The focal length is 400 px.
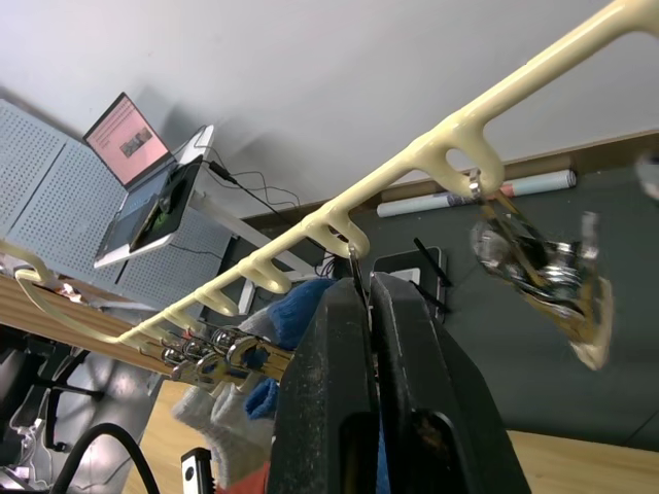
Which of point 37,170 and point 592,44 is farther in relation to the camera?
point 37,170

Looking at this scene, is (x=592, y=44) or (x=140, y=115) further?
(x=140, y=115)

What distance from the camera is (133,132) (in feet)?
3.81

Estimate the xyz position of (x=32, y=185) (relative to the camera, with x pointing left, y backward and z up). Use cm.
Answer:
(106.5, -142.7, 21.2)

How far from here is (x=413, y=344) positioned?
6.9cm

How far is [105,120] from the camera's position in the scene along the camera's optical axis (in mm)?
1195

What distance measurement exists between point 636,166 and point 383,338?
1097 millimetres

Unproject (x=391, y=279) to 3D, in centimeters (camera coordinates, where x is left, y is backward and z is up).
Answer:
(-1.4, -9.1, -0.8)

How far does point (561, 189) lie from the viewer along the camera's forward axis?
994 mm

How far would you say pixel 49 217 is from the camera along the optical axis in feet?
4.82

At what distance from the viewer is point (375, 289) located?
0.09m

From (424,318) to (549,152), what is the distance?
1046 millimetres

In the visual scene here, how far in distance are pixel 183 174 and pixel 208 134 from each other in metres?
0.14

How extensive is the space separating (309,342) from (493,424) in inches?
1.26

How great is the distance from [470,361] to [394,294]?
0.02 meters

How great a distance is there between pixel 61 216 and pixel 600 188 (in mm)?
1732

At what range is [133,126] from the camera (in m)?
1.14

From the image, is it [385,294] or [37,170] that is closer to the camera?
[385,294]

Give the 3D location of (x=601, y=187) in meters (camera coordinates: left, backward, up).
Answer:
(-0.635, -0.934, 0.133)

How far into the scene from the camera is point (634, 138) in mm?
841

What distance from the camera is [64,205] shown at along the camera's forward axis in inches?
59.21
